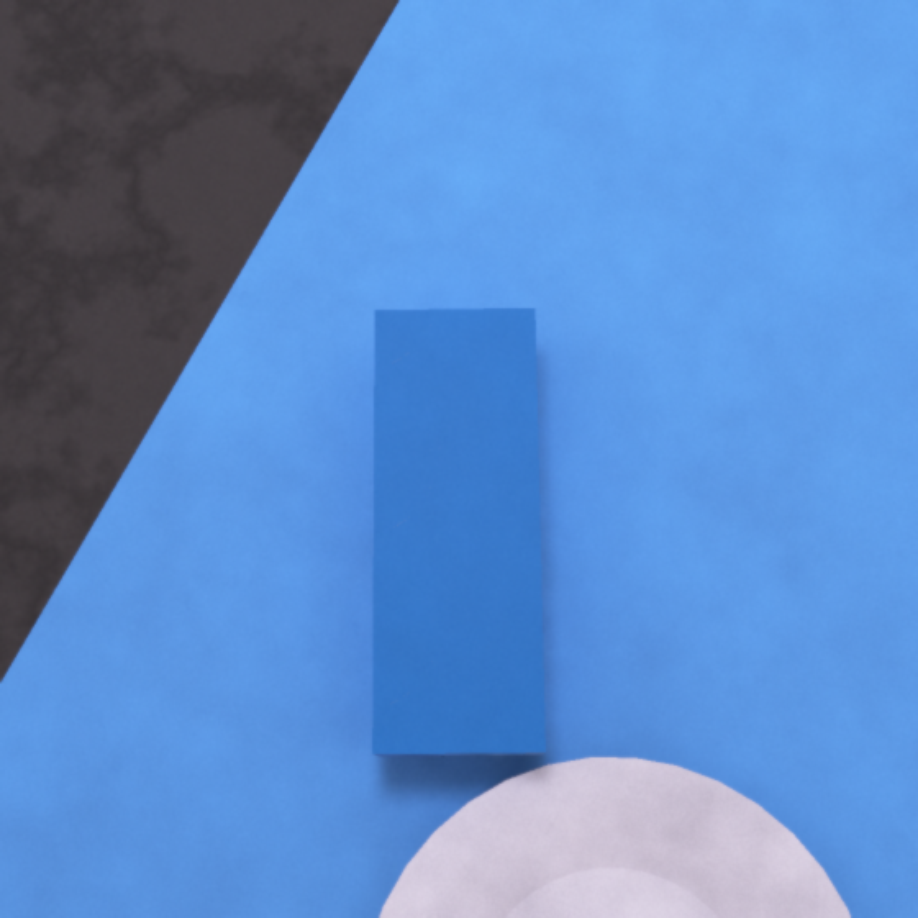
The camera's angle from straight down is 13°.
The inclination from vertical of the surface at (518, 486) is 90°.
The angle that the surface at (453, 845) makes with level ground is 11°.
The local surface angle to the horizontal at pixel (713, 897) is 23°.
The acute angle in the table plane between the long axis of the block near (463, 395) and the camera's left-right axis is 89°.
